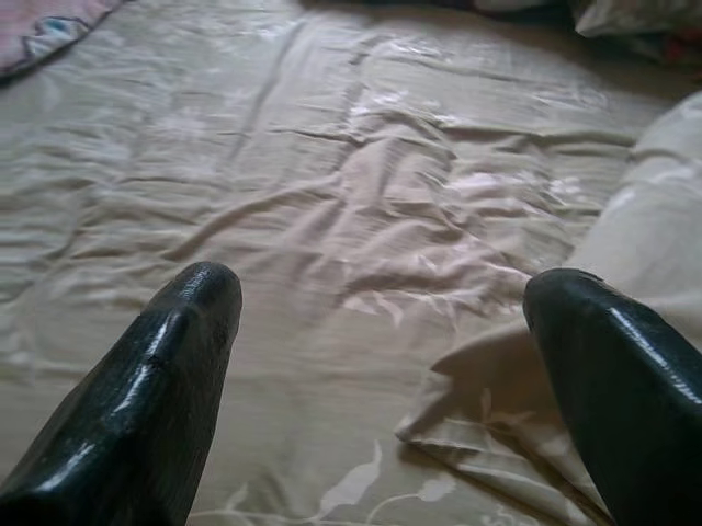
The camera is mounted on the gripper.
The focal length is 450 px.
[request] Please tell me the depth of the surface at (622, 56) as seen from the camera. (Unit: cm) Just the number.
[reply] 87.7
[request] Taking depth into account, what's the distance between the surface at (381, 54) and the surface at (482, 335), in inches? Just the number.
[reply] 25.1
